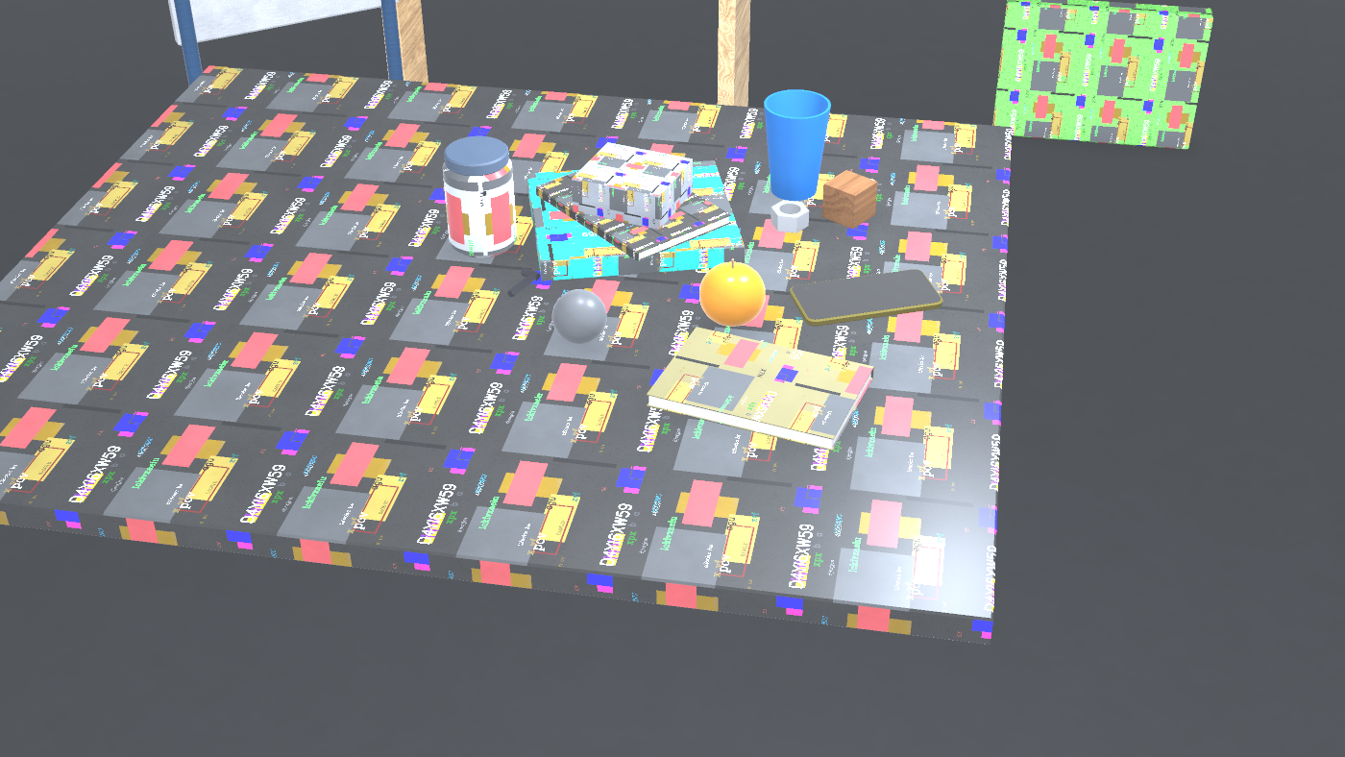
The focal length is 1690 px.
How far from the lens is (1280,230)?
380.4 centimetres

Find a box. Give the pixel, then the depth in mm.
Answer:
(632, 185), 1871 mm

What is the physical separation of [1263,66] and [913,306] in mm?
3121

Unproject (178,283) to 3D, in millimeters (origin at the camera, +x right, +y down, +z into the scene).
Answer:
(-544, -104, 1857)

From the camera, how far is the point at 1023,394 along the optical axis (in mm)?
3284

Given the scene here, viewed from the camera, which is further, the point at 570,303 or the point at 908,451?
the point at 570,303

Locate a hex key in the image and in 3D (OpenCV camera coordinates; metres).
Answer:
[525, 281], at (-0.161, -0.105, 1.844)

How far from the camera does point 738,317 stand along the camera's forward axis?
68.99 inches

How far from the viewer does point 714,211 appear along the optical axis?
75.25 inches

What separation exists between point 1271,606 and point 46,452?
1.999 metres

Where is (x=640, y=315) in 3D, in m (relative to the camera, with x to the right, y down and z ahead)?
(-0.034, -0.067, 1.801)

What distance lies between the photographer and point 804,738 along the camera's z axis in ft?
8.372

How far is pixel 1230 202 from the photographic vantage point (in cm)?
391.1

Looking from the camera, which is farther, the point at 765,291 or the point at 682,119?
the point at 682,119

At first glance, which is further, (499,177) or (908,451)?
(499,177)

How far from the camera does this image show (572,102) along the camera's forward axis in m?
2.228

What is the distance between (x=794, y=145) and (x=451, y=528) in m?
0.690

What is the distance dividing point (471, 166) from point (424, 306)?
16.1 centimetres

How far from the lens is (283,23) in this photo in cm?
312.3
